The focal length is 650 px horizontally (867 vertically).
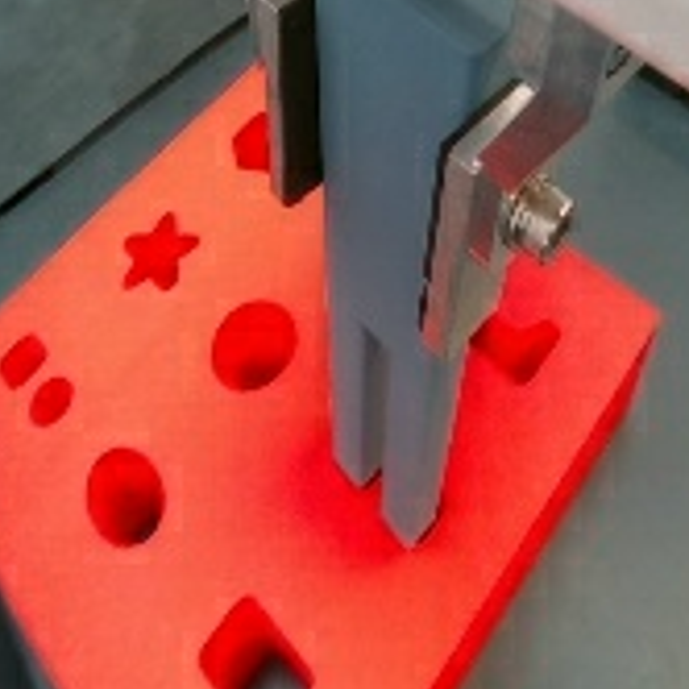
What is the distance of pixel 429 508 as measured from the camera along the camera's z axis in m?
0.21

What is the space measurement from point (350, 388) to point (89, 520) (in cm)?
11.7

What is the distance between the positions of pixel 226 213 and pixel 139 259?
4.6 cm

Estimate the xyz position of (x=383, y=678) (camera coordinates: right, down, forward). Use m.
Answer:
(0.013, 0.082, 0.209)

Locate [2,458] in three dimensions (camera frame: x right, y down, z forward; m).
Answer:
(-0.141, 0.035, 0.264)

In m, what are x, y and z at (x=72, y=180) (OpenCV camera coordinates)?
(-0.174, -0.078, 0.414)

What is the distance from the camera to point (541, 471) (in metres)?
0.24

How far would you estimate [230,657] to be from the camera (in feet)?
0.79

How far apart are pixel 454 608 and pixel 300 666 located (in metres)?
0.06

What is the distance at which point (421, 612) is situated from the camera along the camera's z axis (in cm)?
21.7

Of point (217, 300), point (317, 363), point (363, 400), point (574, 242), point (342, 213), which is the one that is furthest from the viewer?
point (574, 242)

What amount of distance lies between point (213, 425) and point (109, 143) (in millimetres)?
230

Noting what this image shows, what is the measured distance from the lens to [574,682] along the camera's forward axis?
0.25 meters

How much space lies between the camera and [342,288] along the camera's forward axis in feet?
0.58

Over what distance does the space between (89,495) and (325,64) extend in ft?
0.58

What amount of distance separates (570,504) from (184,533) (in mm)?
162

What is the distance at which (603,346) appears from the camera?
25.7 cm

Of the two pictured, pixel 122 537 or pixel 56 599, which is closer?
pixel 56 599

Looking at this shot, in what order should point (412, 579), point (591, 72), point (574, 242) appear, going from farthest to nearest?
point (574, 242)
point (412, 579)
point (591, 72)

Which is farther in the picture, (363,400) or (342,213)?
(363,400)

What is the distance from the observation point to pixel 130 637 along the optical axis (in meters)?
0.22

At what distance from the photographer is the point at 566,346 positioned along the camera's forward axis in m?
0.26

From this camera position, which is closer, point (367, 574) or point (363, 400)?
point (363, 400)
